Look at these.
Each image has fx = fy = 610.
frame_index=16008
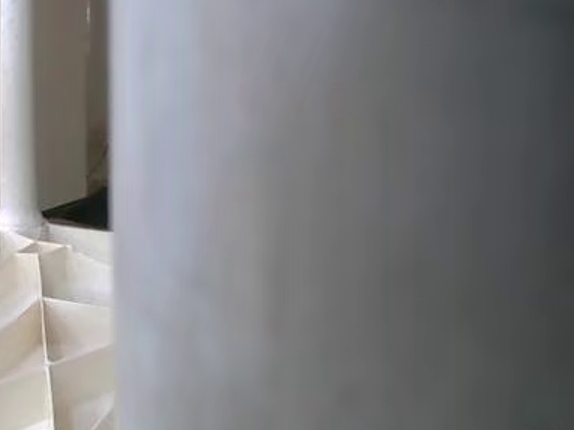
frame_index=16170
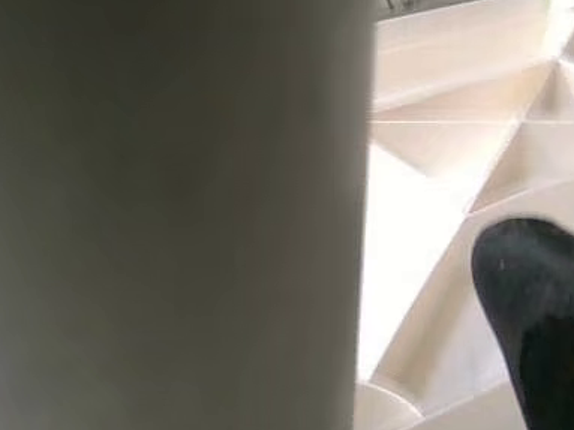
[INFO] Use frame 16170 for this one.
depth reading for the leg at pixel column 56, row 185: 5.0cm
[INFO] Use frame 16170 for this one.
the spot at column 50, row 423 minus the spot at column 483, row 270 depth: -3.1cm
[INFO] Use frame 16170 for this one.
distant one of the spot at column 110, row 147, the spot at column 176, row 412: The spot at column 176, row 412
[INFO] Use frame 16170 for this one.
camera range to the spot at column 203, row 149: 4.7cm
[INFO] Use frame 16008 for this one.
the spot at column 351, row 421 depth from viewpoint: 6.5cm
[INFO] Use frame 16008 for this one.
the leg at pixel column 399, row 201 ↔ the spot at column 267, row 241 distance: 1.3cm
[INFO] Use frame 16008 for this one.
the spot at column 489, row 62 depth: 5.7cm
